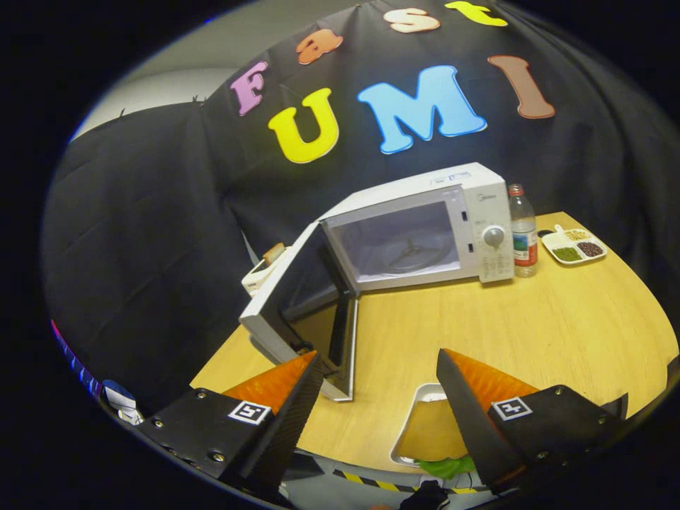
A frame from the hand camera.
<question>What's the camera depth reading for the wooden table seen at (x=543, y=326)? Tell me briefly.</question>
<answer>That's 25.2 cm.</answer>
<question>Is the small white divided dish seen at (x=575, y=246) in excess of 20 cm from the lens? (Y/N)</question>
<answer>Y.</answer>
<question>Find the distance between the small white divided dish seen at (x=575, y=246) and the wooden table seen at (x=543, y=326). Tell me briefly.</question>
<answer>About 29.3 cm apart.</answer>
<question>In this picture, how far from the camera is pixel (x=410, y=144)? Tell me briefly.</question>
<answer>About 63.1 cm.</answer>
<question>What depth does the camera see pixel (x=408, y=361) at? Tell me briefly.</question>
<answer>Its depth is about 34.2 cm.</answer>
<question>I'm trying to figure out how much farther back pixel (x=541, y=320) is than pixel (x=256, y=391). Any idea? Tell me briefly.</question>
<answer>That's about 17.4 cm.</answer>
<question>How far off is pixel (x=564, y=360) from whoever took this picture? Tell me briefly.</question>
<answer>Maybe 17.9 cm.</answer>
